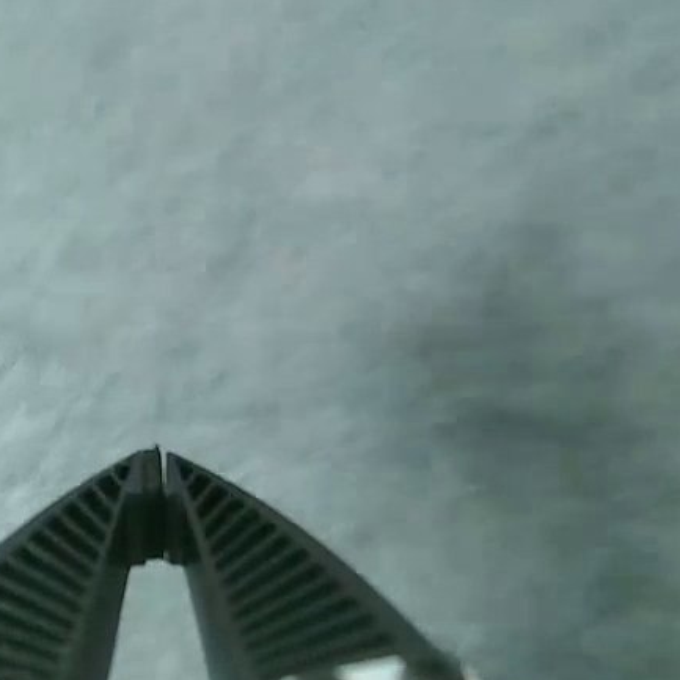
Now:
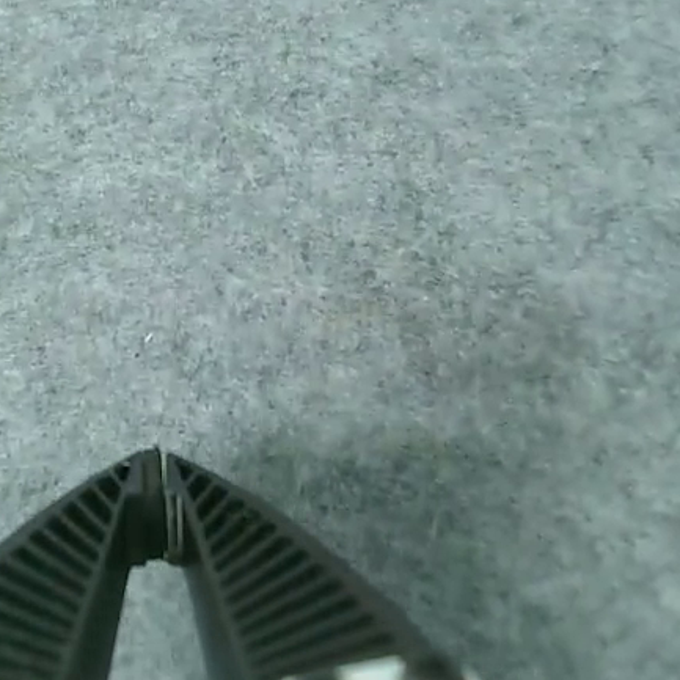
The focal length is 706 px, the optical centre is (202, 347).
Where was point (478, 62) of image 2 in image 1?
[626, 110]
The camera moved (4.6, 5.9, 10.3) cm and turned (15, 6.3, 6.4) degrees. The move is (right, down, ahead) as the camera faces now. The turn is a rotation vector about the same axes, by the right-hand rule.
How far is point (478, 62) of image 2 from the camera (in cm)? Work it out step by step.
Match in image 1: (626, 110)
Lens distortion: small
Corrected for the turn = (626, 110) rotated by (-15, -6.3, -6.4) degrees = (491, 274)
Shift in y = 274 - 62 = 212 px
Pixels from centre = 274 - 347 = -73 px
Depth = (focal length * move down - pixels from centre * move ahead) / shift = (706 * 5.9 - (-73) * 10.3) / 212 = (4165.4 - (-751.9)) / 212 = 4917.3 / 212 = 23.2 cm
